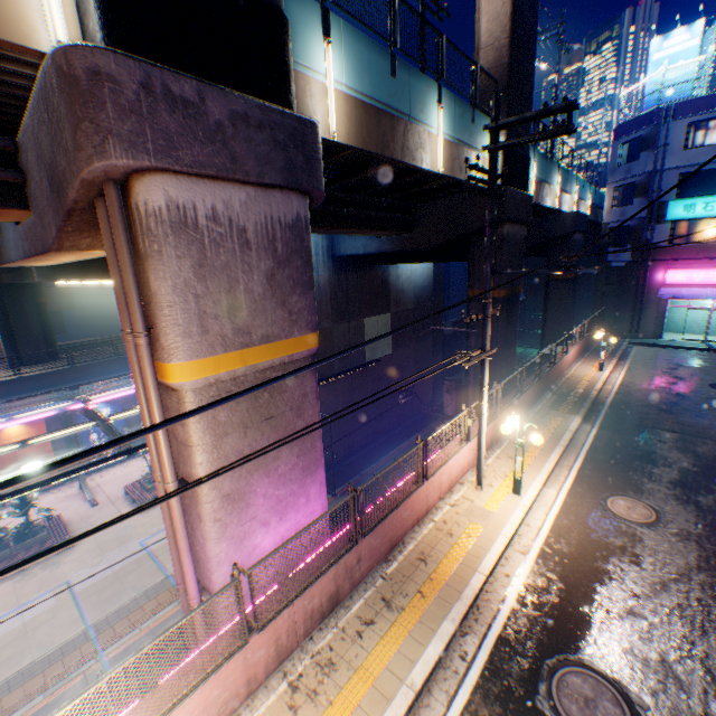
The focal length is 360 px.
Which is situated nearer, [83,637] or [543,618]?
[543,618]

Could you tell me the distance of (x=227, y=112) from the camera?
5652mm

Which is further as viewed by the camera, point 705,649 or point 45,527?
point 45,527

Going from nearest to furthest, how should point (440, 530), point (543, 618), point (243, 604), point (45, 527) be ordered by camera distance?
point (243, 604) → point (543, 618) → point (440, 530) → point (45, 527)

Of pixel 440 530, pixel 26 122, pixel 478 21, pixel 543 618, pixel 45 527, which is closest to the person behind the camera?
pixel 26 122

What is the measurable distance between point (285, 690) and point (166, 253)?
23.2 feet

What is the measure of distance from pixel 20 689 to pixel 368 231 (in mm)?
19810

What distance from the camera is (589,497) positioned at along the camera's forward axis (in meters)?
10.2

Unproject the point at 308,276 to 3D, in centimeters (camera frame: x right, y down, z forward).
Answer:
(-104, -169, 746)

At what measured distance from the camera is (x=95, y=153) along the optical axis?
15.2 ft

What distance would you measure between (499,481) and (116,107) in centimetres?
1181

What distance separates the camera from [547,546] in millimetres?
8531

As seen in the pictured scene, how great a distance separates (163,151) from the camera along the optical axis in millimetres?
5051

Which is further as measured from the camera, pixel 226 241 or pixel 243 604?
pixel 226 241

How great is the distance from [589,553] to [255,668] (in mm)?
7452

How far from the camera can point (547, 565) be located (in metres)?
8.01

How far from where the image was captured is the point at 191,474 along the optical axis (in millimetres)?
6434

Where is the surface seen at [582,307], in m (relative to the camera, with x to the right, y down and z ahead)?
(38.24, -8.68, 61.03)

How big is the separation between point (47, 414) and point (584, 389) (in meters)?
30.0

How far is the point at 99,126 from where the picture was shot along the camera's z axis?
457 centimetres

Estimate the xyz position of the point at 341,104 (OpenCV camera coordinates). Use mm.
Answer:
(-384, -5994, 8469)

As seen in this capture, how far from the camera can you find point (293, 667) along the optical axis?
6.01 m

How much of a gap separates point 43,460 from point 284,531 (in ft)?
72.1
